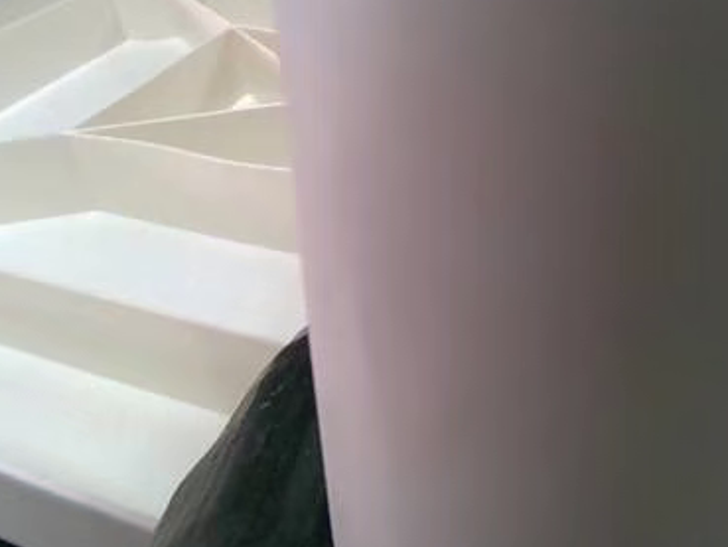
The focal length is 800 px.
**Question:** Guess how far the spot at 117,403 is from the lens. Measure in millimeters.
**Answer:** 174

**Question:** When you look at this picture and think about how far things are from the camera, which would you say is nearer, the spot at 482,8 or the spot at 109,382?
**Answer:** spot at 482,8

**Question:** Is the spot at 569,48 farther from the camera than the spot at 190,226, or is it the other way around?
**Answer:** spot at 190,226

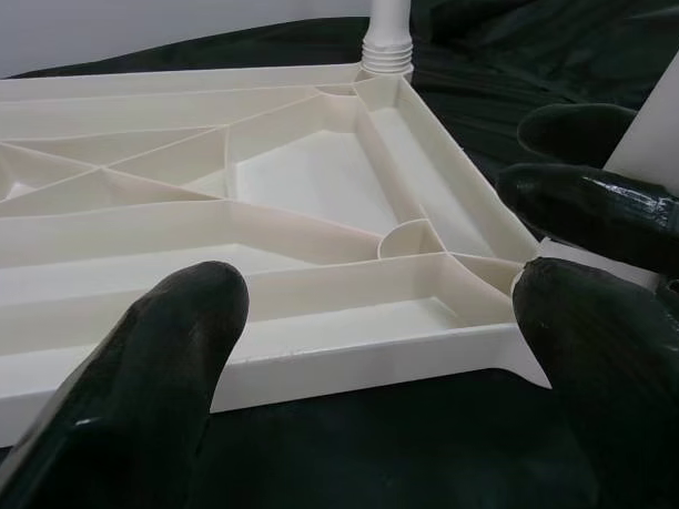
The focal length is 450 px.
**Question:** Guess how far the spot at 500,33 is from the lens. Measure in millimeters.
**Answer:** 574

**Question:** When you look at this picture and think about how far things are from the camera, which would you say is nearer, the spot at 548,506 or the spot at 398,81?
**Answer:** spot at 548,506

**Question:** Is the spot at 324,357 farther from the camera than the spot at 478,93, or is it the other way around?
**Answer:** spot at 478,93

